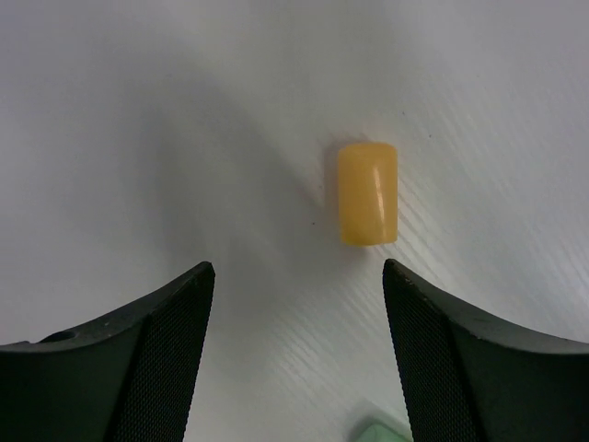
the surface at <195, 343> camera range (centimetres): 12.3
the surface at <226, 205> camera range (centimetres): 14.9
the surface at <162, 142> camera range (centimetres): 14.1
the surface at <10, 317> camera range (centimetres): 14.9
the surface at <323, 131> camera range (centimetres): 14.7
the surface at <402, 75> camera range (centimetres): 14.6
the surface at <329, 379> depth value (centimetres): 17.2
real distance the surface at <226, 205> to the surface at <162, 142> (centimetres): 3.5
